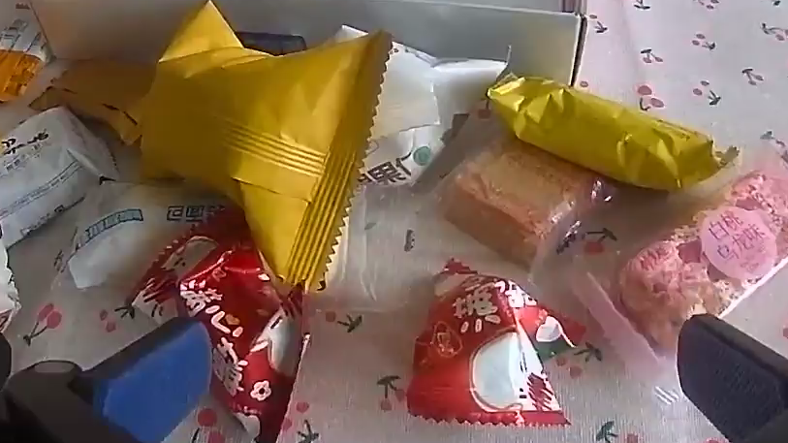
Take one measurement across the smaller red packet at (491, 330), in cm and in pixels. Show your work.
True span ≈ 3.9 cm
Edge pixels: (486, 422), (494, 277)
Apparent span = √((494 - 486)² + (422 - 277)²) = 145 px
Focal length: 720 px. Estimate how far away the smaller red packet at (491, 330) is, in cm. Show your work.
Depth = focal length × true span / apparent span = 720 × 3.9 / 145 = 19.4 cm
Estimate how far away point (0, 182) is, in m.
0.247
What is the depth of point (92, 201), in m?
0.249
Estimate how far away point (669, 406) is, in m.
0.203
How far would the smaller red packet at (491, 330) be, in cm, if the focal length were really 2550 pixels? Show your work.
Depth = focal length × true span / apparent span = 2550 × 3.9 / 145 = 68.6 cm
